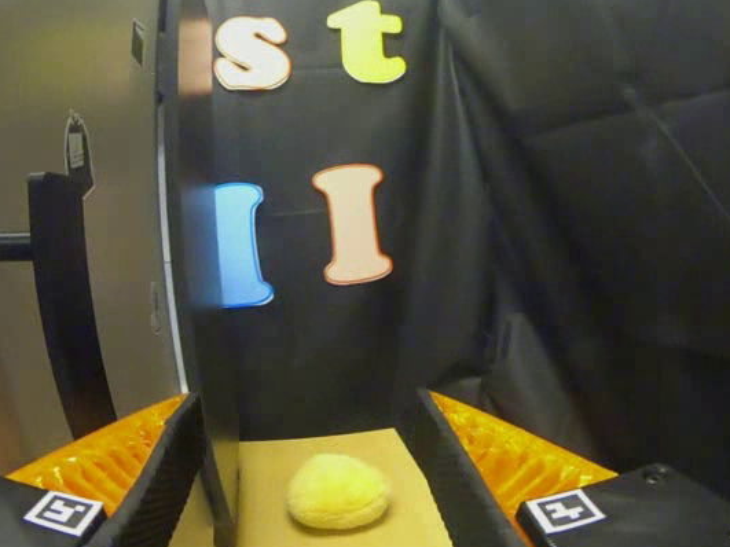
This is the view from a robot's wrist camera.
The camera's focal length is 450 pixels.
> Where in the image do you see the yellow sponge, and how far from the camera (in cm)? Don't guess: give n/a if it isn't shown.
<337, 491>, 58.9 cm
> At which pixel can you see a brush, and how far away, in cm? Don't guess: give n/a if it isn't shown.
n/a
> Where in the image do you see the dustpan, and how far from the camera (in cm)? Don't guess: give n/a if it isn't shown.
n/a
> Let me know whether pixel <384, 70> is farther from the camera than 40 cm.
yes
